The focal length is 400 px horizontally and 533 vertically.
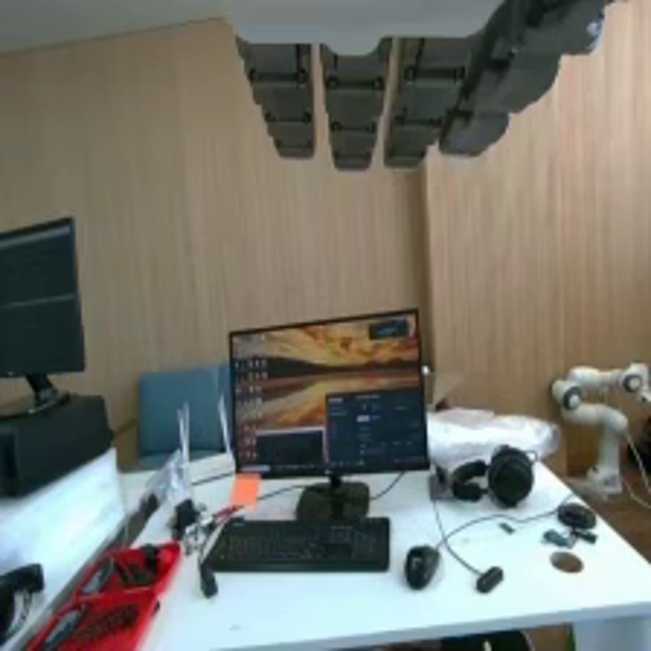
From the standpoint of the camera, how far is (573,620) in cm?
71.6

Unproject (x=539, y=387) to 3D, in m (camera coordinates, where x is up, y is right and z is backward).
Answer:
(-0.309, 1.345, -2.544)

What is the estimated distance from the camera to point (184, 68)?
104.53 inches

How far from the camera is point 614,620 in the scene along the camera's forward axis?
2.396 feet

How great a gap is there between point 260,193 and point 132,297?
1.038m

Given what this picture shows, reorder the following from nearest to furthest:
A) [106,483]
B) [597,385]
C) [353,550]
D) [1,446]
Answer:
[353,550], [1,446], [106,483], [597,385]

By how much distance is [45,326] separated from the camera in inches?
44.79

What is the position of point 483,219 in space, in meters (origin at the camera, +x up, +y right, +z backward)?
(0.492, 0.960, -2.472)

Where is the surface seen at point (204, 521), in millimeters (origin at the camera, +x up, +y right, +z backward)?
(-421, -352, -1120)

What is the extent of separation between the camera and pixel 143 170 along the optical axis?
8.843 ft

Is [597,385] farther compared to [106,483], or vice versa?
[597,385]

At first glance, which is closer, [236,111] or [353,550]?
[353,550]

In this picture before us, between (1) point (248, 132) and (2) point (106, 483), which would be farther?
(1) point (248, 132)

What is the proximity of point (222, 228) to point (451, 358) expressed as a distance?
64.83 inches

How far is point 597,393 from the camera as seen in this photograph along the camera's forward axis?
259.8 centimetres

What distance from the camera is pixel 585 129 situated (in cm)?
248.6

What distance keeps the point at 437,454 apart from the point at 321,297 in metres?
1.680

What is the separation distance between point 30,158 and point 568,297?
11.981ft

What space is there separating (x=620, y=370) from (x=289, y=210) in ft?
7.351

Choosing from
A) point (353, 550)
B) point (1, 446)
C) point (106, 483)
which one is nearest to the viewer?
point (353, 550)

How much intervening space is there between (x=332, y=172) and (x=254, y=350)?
1.748 m

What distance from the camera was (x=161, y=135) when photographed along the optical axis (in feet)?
8.799

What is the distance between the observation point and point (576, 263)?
99.19 inches
